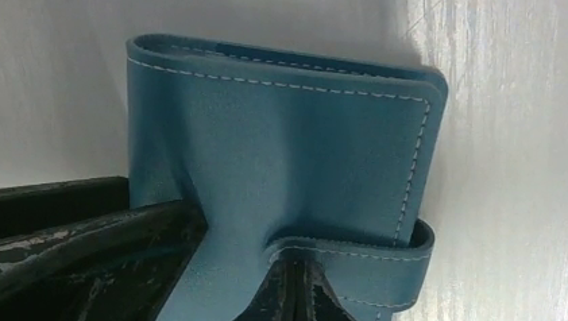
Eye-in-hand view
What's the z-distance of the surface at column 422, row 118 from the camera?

5.2 in

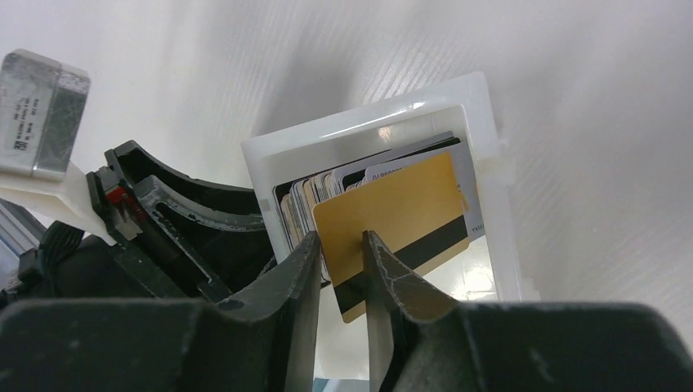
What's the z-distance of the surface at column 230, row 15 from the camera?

9.8 in

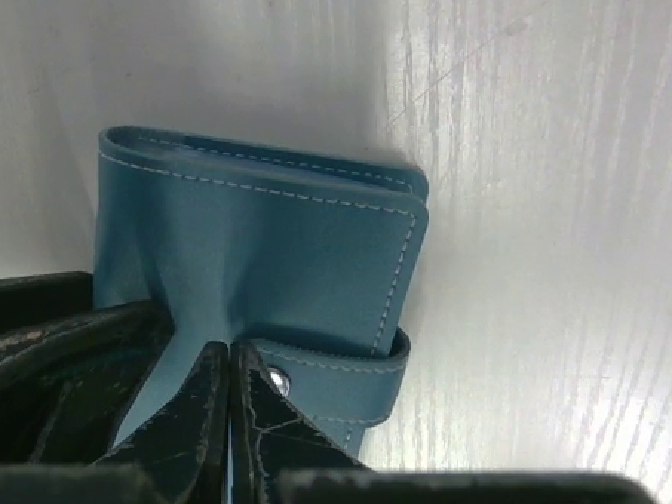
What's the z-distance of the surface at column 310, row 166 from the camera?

5.9 in

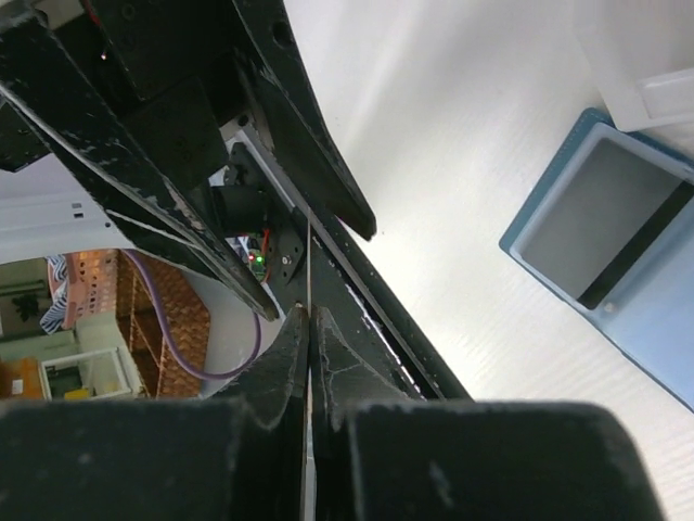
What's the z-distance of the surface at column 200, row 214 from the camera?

6.2 in

